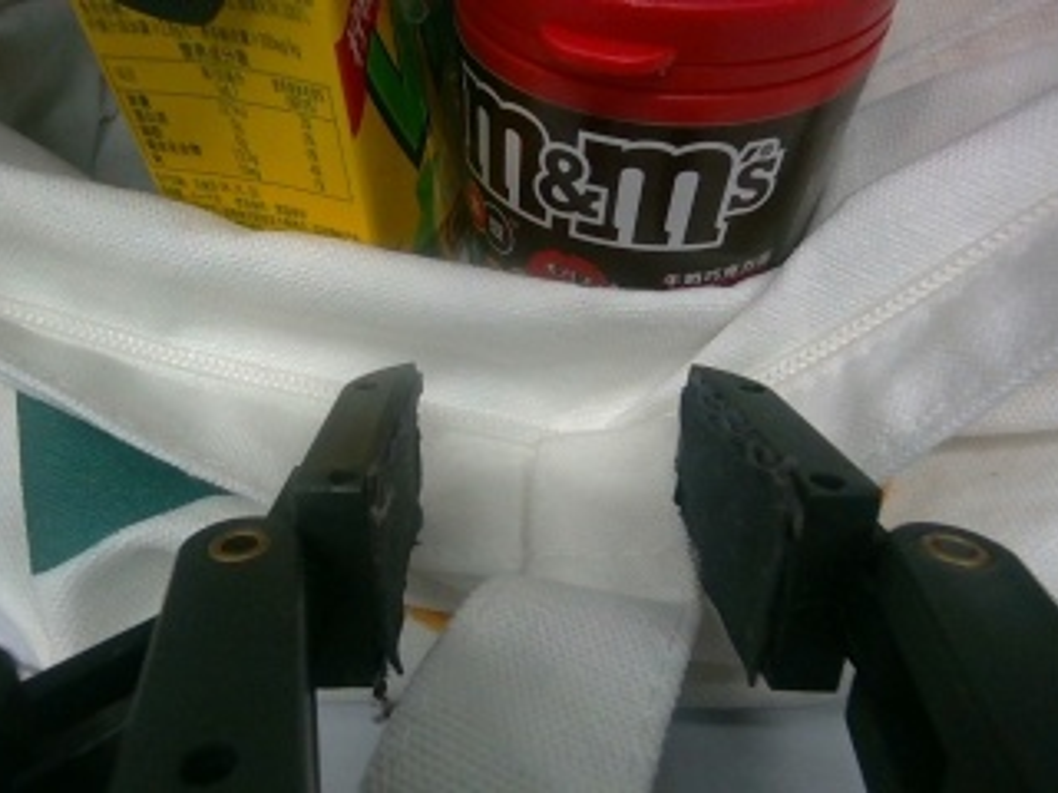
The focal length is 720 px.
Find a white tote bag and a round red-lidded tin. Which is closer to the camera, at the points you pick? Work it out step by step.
White tote bag: at (47, 325), depth ~ 11.3 cm
Round red-lidded tin: at (656, 107), depth ~ 9.2 cm
Compare the depths: 9.2 < 11.3
Closer to the camera: round red-lidded tin
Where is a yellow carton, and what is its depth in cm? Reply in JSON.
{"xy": [272, 97], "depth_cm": 10.5}
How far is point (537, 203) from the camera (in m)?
0.111
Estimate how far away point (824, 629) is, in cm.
6.8
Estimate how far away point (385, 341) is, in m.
0.111
